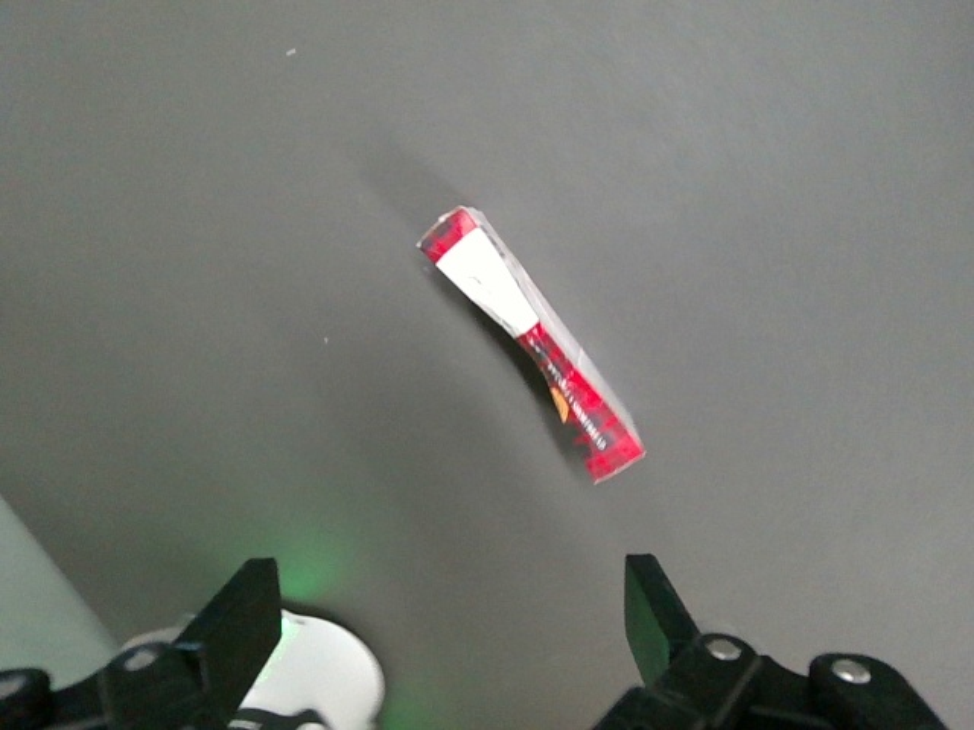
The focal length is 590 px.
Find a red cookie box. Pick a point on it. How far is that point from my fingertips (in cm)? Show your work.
Where the fingertips would meet: at (447, 562), depth ≈ 16.3 cm
Red cookie box: at (533, 342), depth ≈ 39.3 cm
Forward = object depth − fingertip depth = 39.3 − 16.3 = 23.0 cm
Right of the fingertips ≈ 4.0 cm
Down from the fingertips ≈ -7.2 cm
Distance = √(forward² + right² + down²) = √(23.0² + 4.0² + (-7.2)²) = 24.4 cm
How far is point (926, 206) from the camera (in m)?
0.437
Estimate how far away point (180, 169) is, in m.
0.506
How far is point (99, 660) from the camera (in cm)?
65.1
